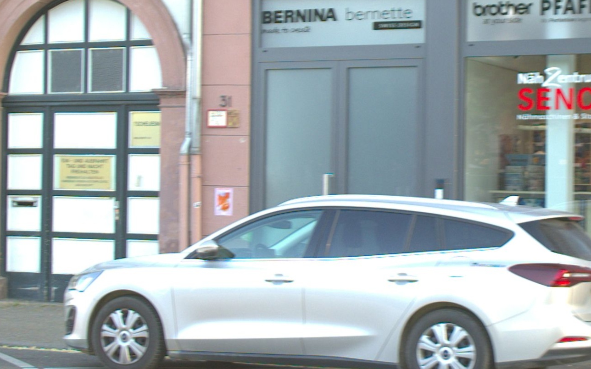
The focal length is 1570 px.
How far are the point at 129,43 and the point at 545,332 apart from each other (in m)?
8.36

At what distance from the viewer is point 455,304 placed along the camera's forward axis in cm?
1134

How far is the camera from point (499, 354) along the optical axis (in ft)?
37.0

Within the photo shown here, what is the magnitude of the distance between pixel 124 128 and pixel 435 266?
24.6 feet

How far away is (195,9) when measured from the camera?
689 inches

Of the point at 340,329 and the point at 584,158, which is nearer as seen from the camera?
the point at 340,329

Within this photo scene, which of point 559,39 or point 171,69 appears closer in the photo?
point 559,39

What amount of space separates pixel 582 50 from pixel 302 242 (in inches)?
154

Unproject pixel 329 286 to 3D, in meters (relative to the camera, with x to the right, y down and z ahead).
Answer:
(0.25, 0.76, 11.79)

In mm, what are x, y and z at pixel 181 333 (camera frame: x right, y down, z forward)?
(-891, 1156, 12301)

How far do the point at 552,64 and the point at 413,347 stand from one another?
795 centimetres

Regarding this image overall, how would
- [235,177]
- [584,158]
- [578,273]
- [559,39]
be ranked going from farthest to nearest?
[584,158] → [235,177] → [559,39] → [578,273]

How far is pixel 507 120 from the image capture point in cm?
1792

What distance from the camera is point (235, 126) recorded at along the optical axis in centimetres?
1731

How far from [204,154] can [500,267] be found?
6576 millimetres

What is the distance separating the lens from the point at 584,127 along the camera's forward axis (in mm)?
18683

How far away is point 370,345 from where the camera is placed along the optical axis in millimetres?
11643

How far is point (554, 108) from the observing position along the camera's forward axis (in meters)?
15.7

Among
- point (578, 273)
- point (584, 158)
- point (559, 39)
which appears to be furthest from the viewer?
point (584, 158)

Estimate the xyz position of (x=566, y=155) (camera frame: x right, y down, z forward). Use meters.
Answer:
(2.73, -0.29, 15.86)

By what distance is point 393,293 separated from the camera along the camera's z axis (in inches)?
457

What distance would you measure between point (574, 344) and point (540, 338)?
0.81 feet

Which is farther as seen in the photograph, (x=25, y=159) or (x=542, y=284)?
(x=25, y=159)
